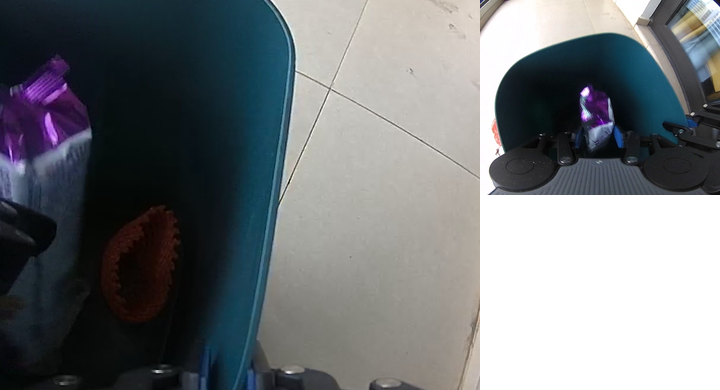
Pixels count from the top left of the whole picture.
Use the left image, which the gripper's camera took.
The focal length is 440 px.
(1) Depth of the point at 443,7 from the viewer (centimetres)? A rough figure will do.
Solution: 68 centimetres
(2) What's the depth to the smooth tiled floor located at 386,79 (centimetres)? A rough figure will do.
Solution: 56 centimetres
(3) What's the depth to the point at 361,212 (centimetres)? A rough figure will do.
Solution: 47 centimetres
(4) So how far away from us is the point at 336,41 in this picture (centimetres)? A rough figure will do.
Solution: 57 centimetres
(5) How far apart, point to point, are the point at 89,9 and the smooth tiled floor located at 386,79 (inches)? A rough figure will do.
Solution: 18 inches
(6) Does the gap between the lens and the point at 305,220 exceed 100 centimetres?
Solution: No
